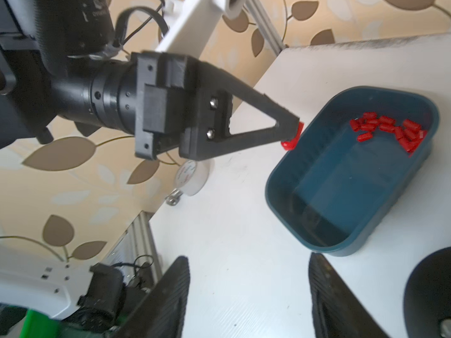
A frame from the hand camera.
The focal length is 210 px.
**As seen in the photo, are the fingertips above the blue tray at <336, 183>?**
no

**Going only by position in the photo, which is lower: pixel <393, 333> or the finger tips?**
pixel <393, 333>

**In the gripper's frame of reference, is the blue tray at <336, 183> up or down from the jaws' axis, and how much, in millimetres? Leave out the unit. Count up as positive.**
-124

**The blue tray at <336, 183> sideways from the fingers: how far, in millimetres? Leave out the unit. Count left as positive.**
-151

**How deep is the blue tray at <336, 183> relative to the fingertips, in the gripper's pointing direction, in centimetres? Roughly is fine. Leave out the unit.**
24

